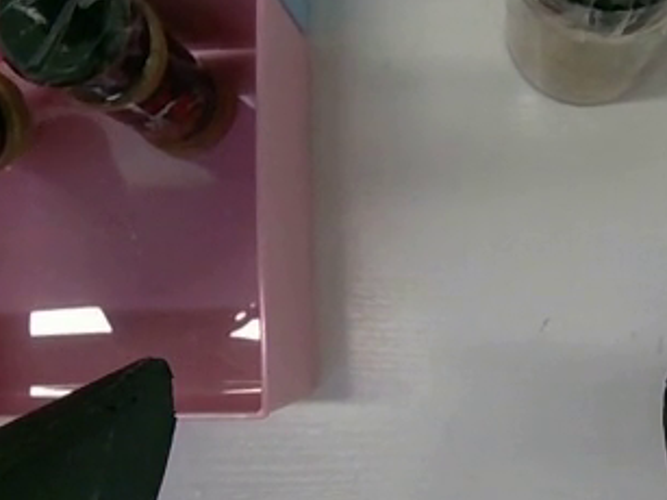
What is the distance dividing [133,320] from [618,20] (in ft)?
0.734

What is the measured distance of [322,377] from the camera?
34.7 centimetres

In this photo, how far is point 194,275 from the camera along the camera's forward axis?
358mm

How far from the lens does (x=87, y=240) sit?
1.210 ft

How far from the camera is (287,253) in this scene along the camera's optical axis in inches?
12.28

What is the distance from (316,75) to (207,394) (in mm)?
138

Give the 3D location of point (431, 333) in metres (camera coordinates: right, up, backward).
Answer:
(0.040, -0.034, -0.341)

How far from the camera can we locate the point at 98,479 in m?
0.124

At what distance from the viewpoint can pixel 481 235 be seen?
1.116 ft

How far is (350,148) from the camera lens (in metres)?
0.354

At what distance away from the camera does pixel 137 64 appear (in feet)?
0.907

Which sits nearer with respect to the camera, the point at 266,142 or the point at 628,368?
the point at 266,142

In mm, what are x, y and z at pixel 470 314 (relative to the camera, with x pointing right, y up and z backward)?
(55, -26, -338)

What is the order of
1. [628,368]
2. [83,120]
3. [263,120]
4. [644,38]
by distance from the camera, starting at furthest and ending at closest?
1. [83,120]
2. [628,368]
3. [263,120]
4. [644,38]

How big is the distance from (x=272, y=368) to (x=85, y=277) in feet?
0.392

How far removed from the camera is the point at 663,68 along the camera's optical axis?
0.332 meters

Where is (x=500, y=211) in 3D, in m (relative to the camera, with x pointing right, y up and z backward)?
(0.068, 0.015, -0.340)

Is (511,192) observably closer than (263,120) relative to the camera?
No

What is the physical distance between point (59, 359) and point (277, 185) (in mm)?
131

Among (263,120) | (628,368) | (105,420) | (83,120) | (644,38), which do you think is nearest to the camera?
(105,420)

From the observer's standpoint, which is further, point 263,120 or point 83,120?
point 83,120

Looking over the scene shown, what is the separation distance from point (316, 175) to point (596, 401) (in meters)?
0.145
